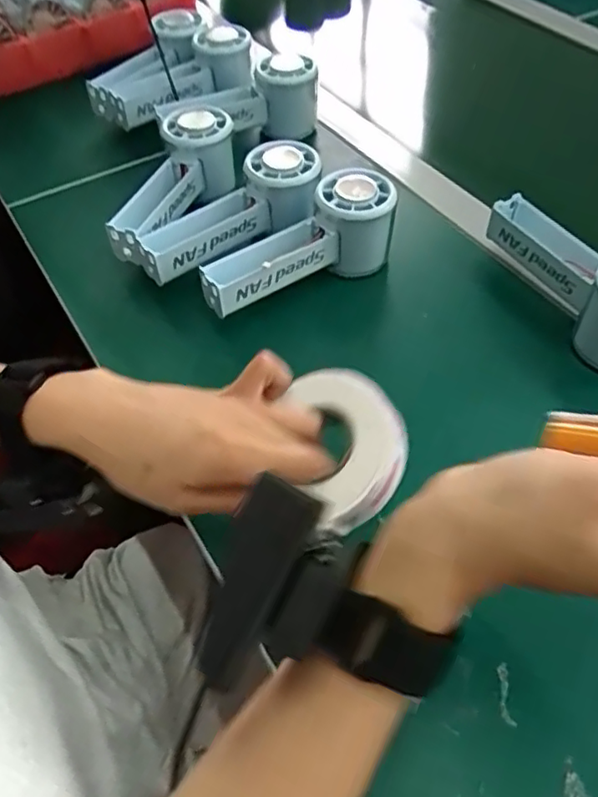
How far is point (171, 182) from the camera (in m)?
0.448
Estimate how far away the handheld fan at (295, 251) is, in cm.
43.7
